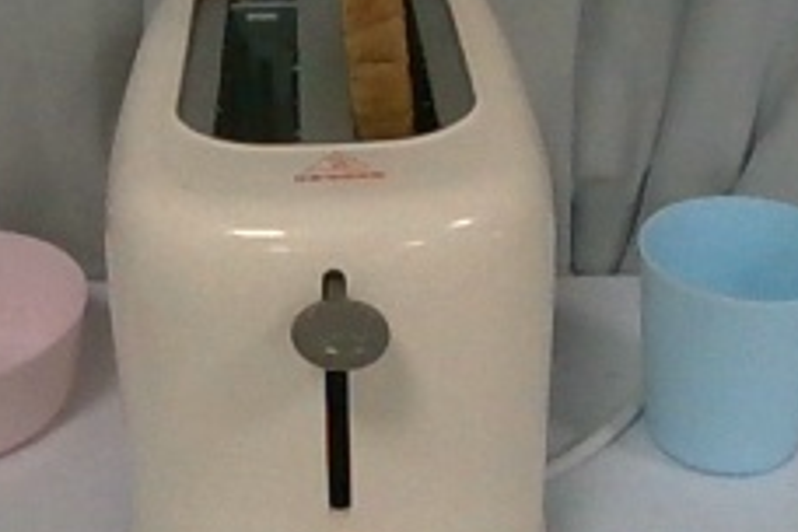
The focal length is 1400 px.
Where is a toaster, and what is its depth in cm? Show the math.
Position in the image: (334, 299)
Opposite edges: (110, 307), (551, 307)
Apparent span = 551 - 110 = 441 px
Real span ≈ 12.4 cm
Distance = focal length · real span / apparent span = 1400 · 12.4 / 441 = 39.4 cm
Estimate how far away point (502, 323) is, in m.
0.381
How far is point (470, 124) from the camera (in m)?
0.407
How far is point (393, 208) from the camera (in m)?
0.370
